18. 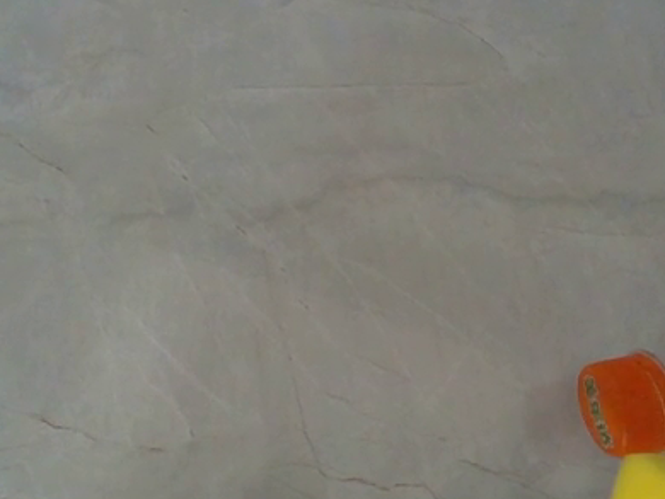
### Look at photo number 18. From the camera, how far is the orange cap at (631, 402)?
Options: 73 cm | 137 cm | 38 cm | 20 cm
20 cm

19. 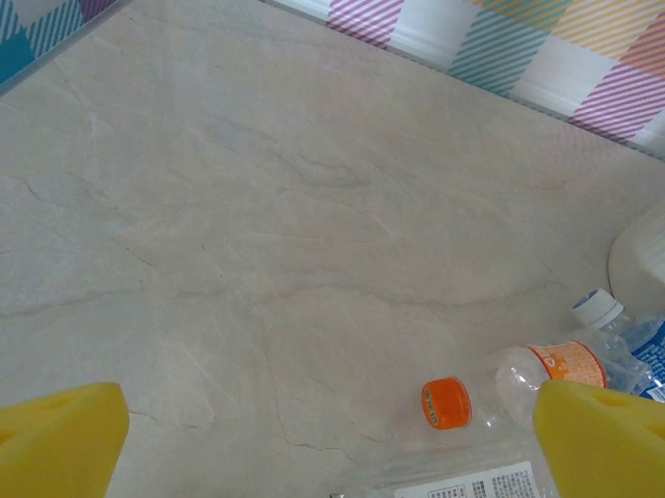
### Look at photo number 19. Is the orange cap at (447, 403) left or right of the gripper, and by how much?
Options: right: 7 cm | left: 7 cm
right: 7 cm

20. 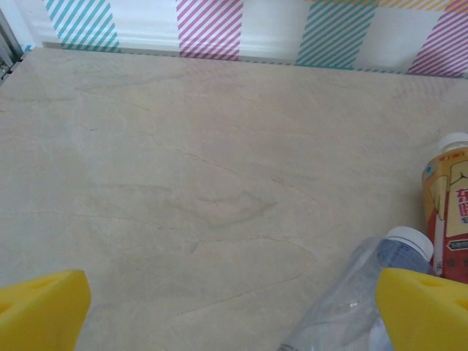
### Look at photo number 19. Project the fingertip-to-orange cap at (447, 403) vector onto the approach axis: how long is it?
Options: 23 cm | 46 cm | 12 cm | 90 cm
12 cm

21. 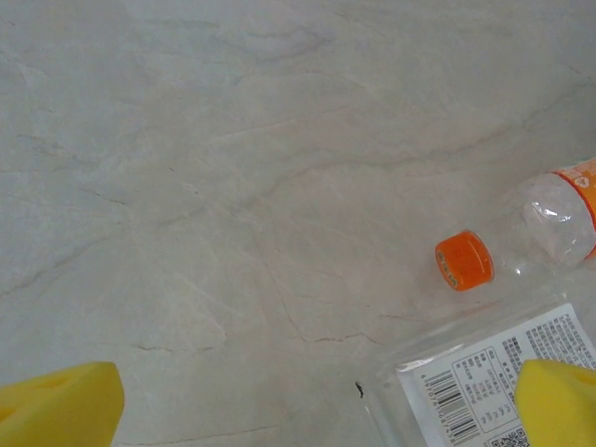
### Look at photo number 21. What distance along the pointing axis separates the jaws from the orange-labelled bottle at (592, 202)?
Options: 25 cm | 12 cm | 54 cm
12 cm

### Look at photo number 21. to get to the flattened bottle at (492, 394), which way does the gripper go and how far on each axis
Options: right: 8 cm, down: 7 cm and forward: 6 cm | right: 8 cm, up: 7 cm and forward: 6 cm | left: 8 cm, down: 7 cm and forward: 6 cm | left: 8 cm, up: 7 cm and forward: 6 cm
right: 8 cm, down: 7 cm and forward: 6 cm

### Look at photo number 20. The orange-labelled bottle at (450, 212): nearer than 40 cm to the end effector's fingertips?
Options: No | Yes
Yes

